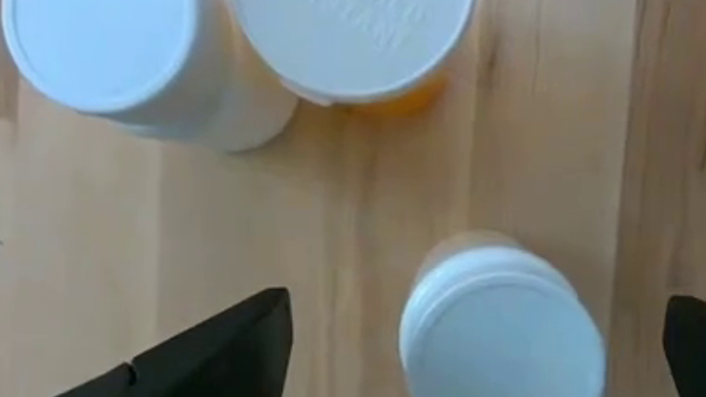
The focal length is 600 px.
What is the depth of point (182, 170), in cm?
17.4
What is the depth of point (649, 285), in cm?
17.4
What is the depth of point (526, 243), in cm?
17.4
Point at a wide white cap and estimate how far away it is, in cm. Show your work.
Pixel: (501, 339)
Edges: (403, 355), (603, 355)
Apparent span = 603 - 403 = 200 px
True span ≈ 3.5 cm
Distance = focal length * true span / apparent span = 600 * 3.5 / 200 = 10.5 cm
